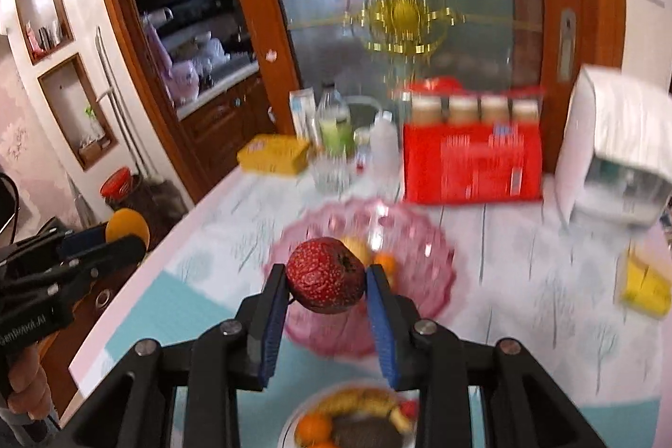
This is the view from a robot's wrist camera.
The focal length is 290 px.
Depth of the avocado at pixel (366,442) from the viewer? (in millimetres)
222
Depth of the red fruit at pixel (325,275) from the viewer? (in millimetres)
104
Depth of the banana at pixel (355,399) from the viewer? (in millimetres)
279
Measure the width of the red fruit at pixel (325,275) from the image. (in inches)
1.3
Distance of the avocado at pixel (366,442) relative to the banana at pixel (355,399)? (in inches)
2.4
